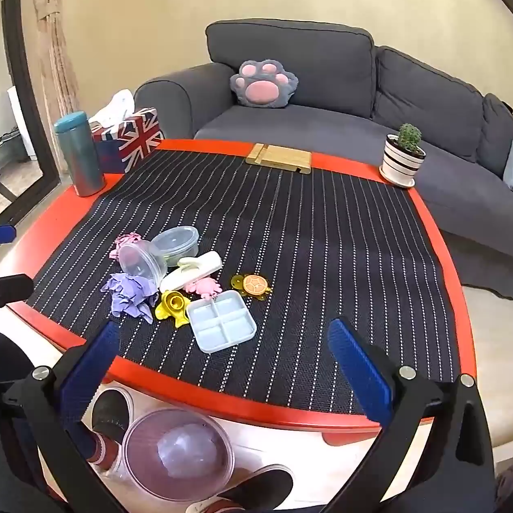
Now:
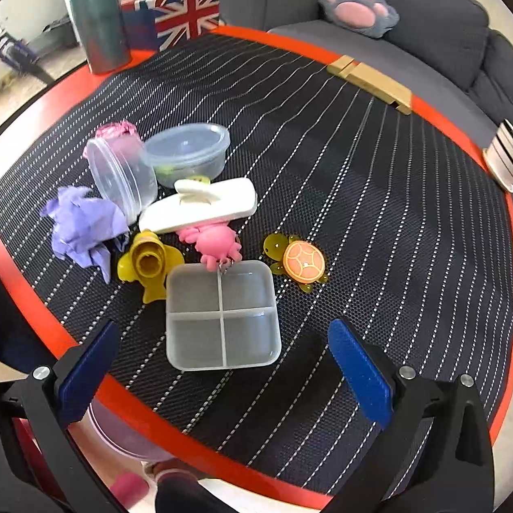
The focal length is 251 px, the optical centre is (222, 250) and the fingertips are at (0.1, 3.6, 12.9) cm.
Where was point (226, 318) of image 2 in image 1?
[224, 321]
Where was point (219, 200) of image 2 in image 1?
[203, 265]
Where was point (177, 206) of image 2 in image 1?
[180, 274]
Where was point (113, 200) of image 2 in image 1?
[145, 276]
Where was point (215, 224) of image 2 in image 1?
[203, 277]
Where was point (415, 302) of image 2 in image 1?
[334, 286]
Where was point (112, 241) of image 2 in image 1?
[149, 299]
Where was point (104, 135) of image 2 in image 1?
[122, 242]
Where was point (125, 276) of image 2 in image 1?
[162, 316]
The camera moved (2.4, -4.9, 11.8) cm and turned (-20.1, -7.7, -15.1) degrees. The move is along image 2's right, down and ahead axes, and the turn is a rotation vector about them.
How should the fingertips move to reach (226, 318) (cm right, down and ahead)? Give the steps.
In image 1: (224, 321)
Lens distortion: small
Without the rotation = (224, 321) rotated by (20.1, 7.7, 15.1) degrees = (251, 235)
Parallax in y = 235 - 318 = -83 px
Pixels from centre = 235 - 250 = -15 px
Depth = (focal length * move down - pixels from centre * move ahead) / parallax = (251 * (-4.9) - (-15) * 11.8) / (-83) = (-1229.9 - (-177)) / (-83) = -1052.9 / (-83) = 12.7 cm
Right of the camera = (x - centre x) * depth / focal length = (226 - 222) * 12.7 / 251 = 0.2 cm
Down from the camera = (y - centre y) * depth / focal length = (318 - 250) * 12.7 / 251 = 3.4 cm
Offset = (right, down, depth) - fingertips = (0.2, 3.4, 12.7) - (0.1, 3.6, 12.9) = (0.1, -0.2, -0.2) cm
Between the fingers? yes
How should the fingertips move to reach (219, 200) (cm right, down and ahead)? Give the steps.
In image 1: (203, 265)
Lens distortion: small
Without the rotation = (203, 265) rotated by (20.1, 7.7, 15.1) degrees = (245, 175)
Parallax in x = 245 - 219 = 26 px
Pixels from centre = 245 - 222 = 23 px
Depth = (focal length * move right - pixels from centre * move ahead) / parallax = (251 * 2.4 - 23 * 11.8) / 26 = (602.4 - 271.4) / 26 = 331 / 26 = 12.7 cm
Right of the camera = (x - centre x) * depth / focal length = (219 - 222) * 12.7 / 251 = -0.2 cm
Down from the camera = (y - centre y) * depth / focal length = (200 - 250) * 12.7 / 251 = -2.5 cm
Offset = (right, down, depth) - fingertips = (-0.2, -2.5, 12.7) - (0.1, 3.6, 12.9) = (-0.3, -6.1, -0.2) cm
Between the fingers? no
